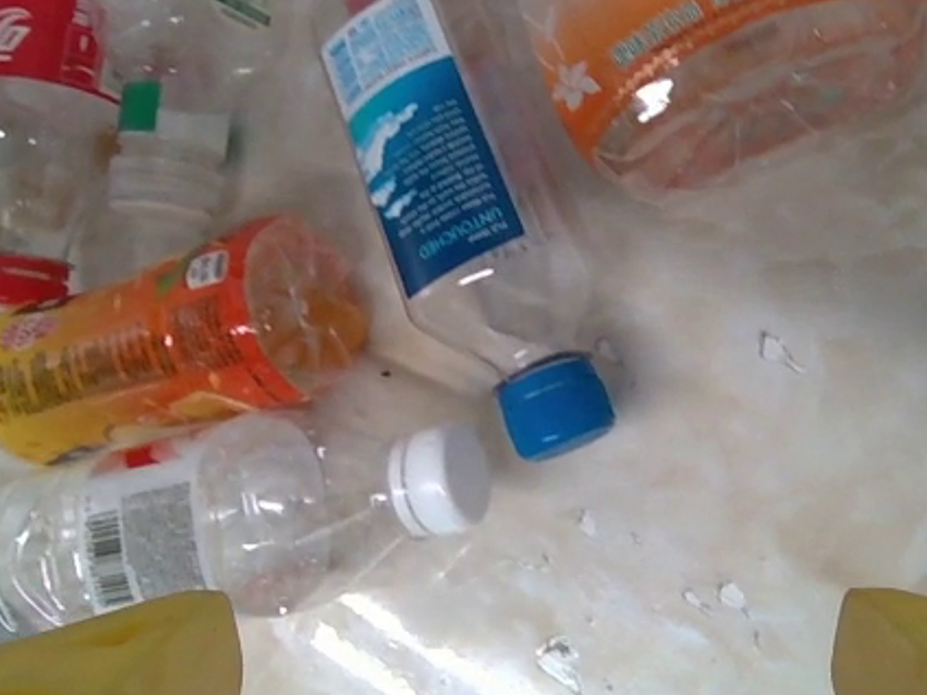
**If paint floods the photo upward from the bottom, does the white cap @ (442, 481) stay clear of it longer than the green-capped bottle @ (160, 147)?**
no

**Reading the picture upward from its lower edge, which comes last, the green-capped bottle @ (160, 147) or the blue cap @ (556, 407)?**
the green-capped bottle

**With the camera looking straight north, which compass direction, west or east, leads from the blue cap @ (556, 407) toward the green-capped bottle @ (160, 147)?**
west

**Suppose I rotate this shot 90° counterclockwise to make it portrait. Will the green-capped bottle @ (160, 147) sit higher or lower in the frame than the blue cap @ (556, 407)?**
lower

